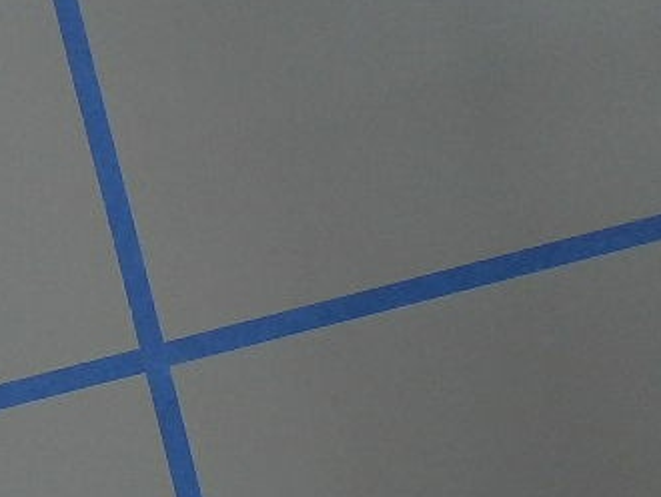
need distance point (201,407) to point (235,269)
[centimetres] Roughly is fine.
Approx. 6 cm

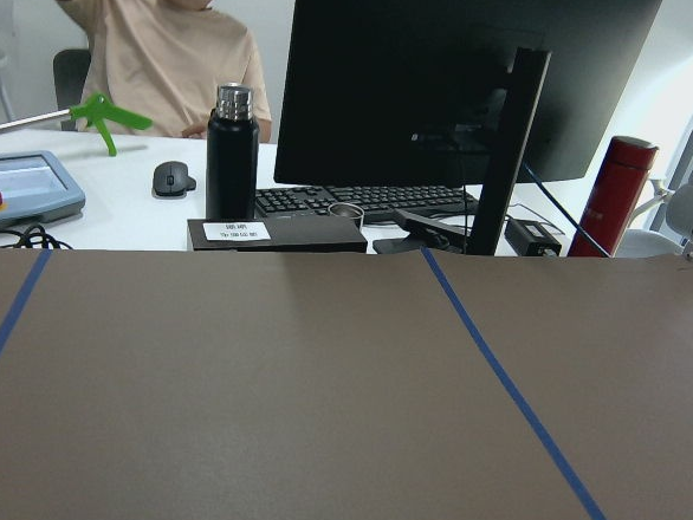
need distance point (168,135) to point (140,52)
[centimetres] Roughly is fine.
Approx. 23 cm

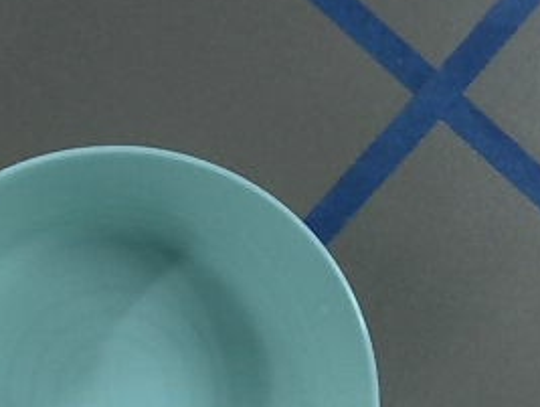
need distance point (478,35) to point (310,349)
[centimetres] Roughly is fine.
Approx. 11 cm

